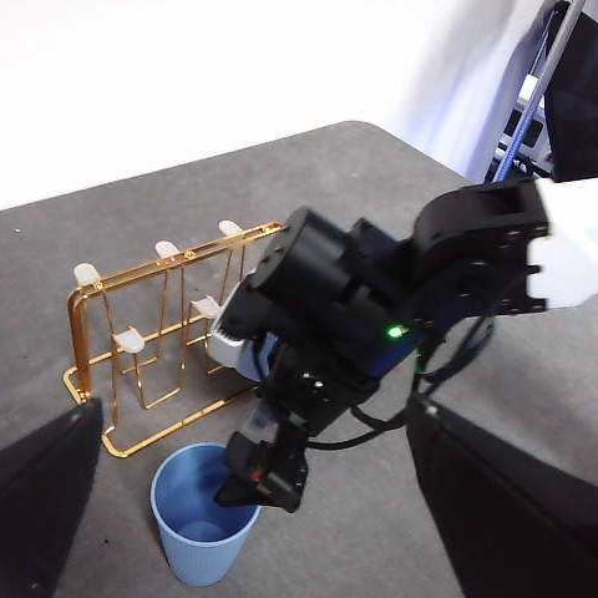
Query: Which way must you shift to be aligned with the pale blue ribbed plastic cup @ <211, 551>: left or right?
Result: Left.
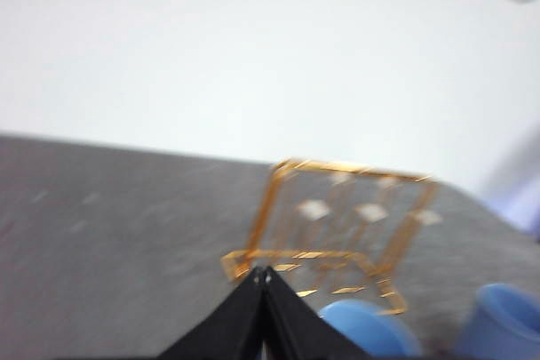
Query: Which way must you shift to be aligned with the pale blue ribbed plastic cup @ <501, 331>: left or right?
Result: Right.
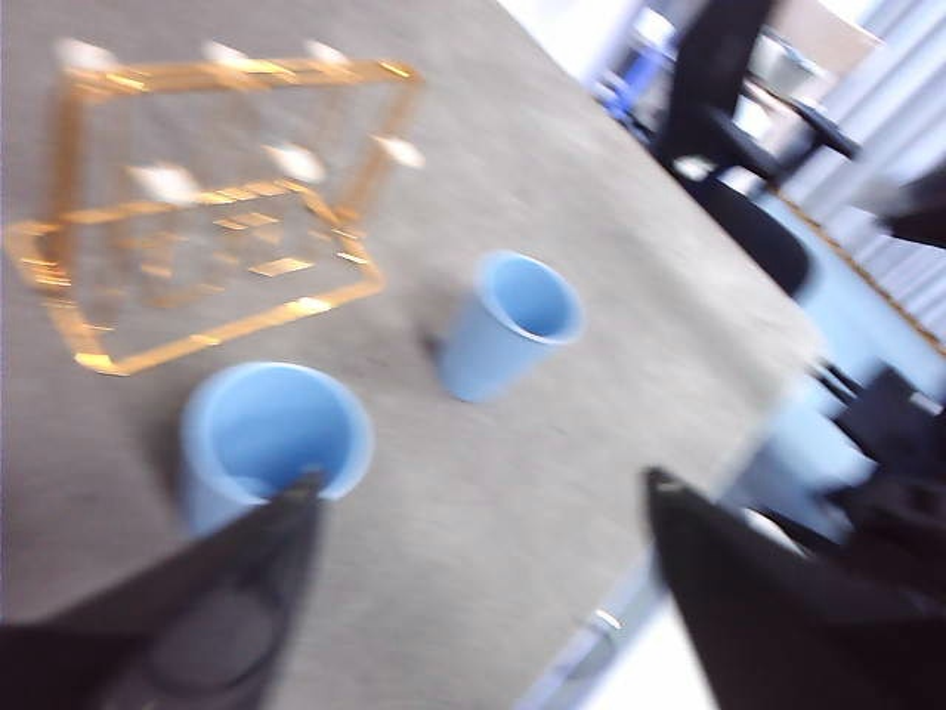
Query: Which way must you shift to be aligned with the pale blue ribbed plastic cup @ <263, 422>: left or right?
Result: Left.
